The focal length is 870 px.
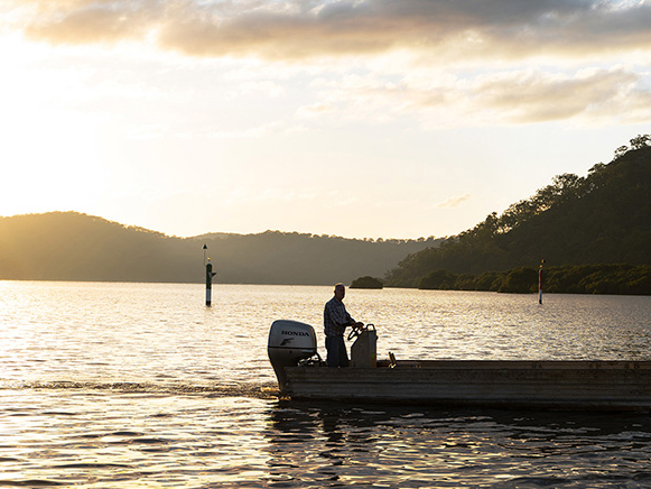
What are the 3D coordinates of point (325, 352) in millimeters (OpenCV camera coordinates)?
(5, 4940, 39843)

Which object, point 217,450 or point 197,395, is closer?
point 217,450

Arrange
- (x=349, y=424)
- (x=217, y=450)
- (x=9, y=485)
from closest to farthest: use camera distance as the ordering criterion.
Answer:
(x=9, y=485) < (x=217, y=450) < (x=349, y=424)

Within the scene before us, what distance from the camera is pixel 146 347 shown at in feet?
135

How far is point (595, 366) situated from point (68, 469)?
14512 millimetres

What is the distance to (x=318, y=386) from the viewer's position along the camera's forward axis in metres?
22.9

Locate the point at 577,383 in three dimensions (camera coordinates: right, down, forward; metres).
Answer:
(6.33, 3.48, 21.66)

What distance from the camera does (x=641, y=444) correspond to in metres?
17.9

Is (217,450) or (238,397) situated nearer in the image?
(217,450)

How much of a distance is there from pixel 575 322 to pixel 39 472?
61791 mm

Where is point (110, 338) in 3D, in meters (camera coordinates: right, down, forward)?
(-11.35, 4.95, 46.54)

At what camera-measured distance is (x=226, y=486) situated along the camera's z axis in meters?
14.0

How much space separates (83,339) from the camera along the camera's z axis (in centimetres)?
4584

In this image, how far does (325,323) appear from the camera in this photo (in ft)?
77.0

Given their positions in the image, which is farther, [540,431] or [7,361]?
[7,361]

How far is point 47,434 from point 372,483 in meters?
7.61

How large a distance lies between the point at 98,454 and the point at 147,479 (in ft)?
7.50

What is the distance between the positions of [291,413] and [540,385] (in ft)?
20.7

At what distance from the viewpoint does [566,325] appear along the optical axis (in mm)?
65458

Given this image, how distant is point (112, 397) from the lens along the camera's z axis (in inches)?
941

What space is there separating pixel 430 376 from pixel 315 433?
167 inches

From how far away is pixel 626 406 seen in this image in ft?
70.8

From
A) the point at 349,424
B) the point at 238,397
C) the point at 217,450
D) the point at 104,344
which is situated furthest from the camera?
the point at 104,344
